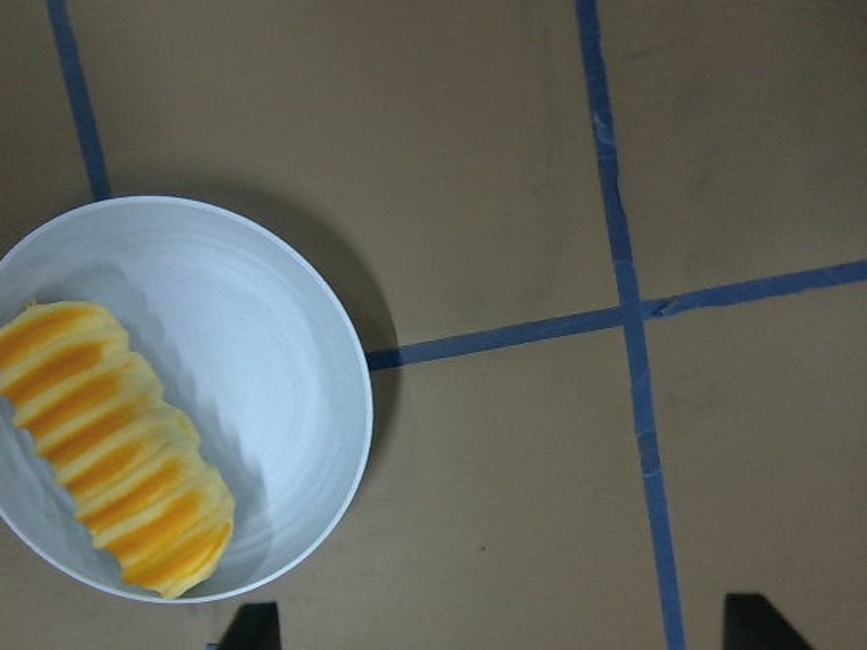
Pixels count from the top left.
Work out how long the bread is.
approx. 15.0cm
How far apart are the plate seen at (285, 368) and the bread seen at (109, 445) in real space, point to point?
approx. 8.8cm
